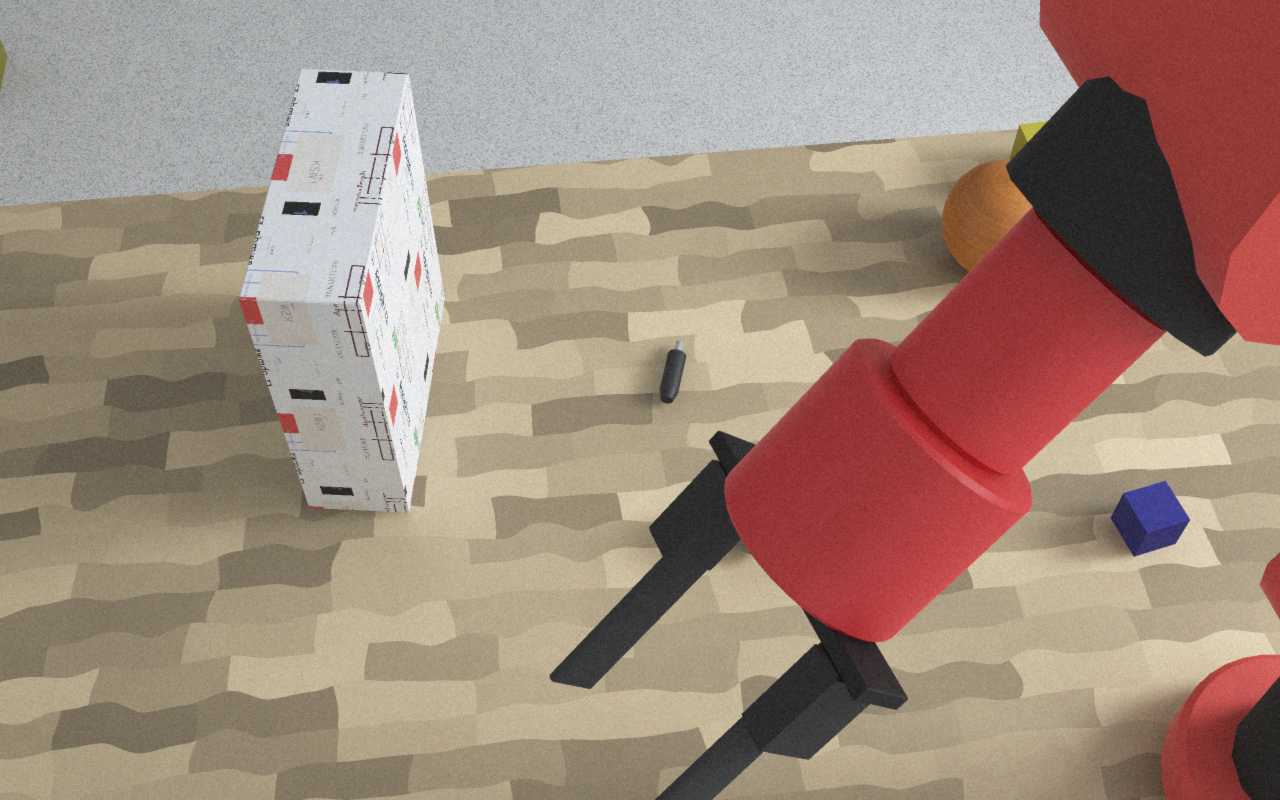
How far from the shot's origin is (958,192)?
96.8cm

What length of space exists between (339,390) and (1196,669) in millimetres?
504

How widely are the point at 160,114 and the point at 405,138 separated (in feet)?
4.302

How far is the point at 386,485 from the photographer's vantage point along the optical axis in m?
0.867

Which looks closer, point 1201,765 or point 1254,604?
point 1201,765

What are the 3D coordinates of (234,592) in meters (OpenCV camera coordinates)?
(-0.237, 0.112, 0.860)

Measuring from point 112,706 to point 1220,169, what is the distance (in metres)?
0.675

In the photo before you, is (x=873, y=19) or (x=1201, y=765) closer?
(x=1201, y=765)

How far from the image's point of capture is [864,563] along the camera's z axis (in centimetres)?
42.0

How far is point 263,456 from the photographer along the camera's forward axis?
91.5 cm

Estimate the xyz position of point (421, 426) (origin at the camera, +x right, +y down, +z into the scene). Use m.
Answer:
(-0.136, 0.017, 0.920)

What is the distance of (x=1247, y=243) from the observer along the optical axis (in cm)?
34.7

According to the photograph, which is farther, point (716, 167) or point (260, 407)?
point (716, 167)

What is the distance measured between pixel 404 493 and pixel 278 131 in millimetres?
1239

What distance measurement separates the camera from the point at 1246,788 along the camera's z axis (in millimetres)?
756

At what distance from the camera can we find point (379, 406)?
80.0 centimetres

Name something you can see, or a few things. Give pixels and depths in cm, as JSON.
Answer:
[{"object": "box", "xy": [348, 289], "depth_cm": 73.3}, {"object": "plug", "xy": [672, 373], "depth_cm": 93.9}]

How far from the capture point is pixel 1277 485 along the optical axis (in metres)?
0.908
